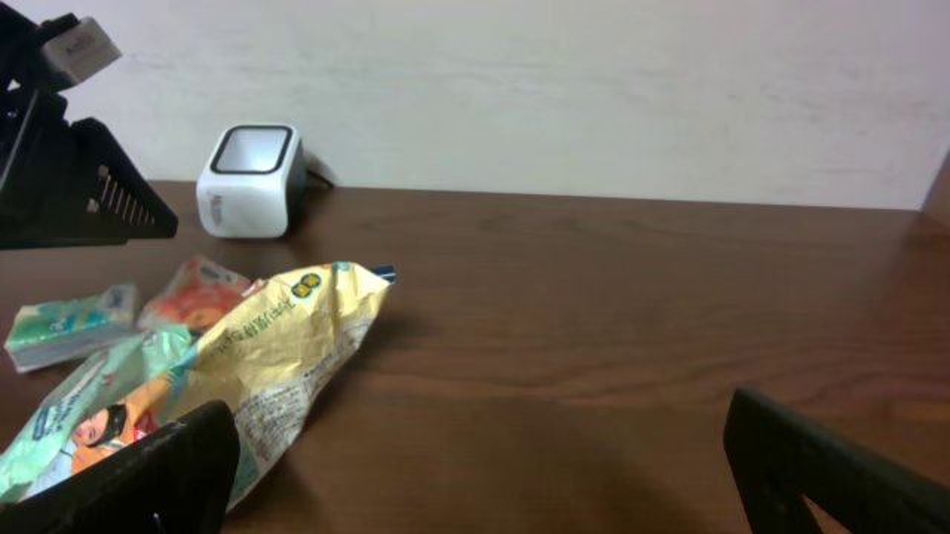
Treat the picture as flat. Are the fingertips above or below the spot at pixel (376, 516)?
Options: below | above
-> above
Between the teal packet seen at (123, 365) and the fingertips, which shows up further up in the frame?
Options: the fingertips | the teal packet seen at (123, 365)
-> the teal packet seen at (123, 365)
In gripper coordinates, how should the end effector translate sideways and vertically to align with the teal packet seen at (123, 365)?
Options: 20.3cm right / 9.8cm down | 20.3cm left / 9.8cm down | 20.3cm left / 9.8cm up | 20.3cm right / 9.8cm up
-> 20.3cm left / 9.8cm down
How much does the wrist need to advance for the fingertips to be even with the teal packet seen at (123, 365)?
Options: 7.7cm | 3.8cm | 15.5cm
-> 15.5cm
